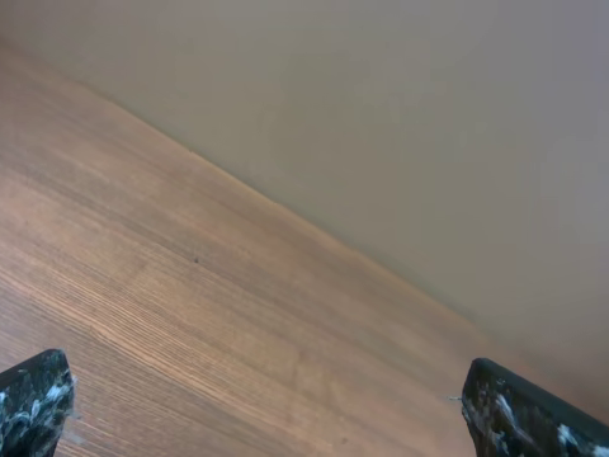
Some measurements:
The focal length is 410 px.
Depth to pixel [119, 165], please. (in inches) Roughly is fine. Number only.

18

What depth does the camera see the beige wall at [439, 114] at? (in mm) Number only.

577

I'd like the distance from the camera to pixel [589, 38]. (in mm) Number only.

527

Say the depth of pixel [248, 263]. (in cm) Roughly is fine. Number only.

46

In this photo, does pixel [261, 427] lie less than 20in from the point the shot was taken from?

Yep.

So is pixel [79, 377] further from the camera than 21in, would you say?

Nope.

